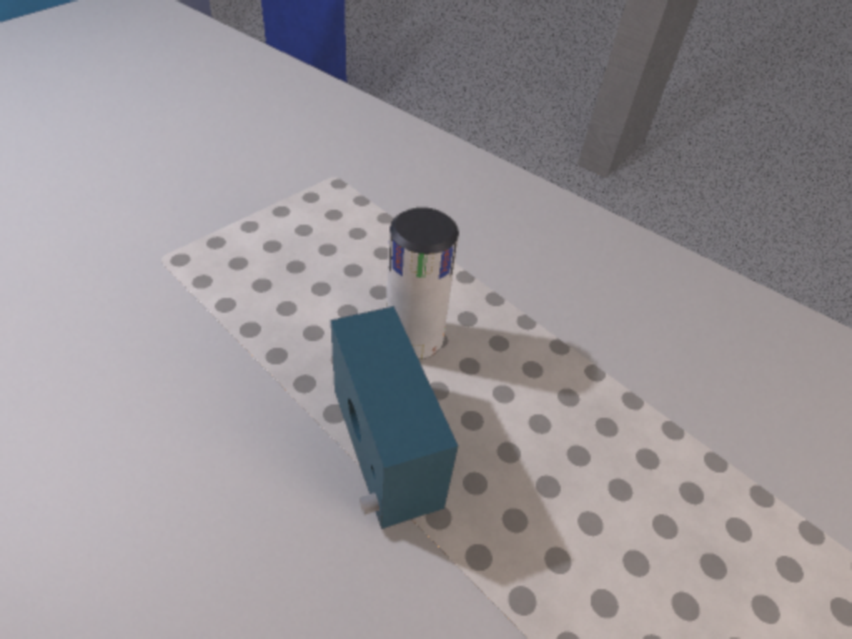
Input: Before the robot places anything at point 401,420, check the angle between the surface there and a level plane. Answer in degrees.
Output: 0
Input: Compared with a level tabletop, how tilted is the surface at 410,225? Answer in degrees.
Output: 0
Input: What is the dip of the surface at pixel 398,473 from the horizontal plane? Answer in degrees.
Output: 89
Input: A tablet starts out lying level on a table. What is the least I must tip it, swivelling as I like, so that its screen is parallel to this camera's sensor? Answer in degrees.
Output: 42
